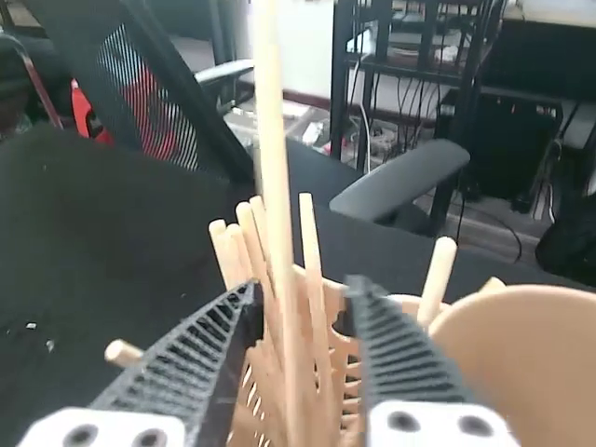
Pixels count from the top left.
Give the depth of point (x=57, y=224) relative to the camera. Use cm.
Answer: 44.0 centimeters.
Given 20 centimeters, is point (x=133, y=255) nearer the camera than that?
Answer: No.
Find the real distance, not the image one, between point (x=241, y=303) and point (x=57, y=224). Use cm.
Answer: 40.0 centimeters.
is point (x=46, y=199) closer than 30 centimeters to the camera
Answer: No.
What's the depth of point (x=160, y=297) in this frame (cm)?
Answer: 36.1 centimeters.
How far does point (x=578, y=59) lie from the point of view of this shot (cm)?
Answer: 126.5 centimeters.
